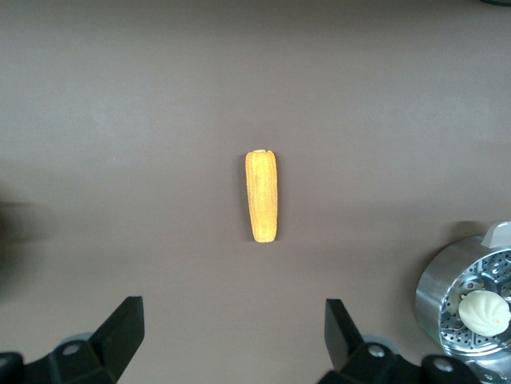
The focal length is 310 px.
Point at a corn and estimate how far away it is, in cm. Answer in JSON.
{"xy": [259, 162], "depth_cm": 49.8}
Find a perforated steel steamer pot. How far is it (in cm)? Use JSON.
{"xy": [458, 276], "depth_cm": 49.0}
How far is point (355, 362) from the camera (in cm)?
9.9
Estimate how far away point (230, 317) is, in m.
0.578
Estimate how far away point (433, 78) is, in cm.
52.6
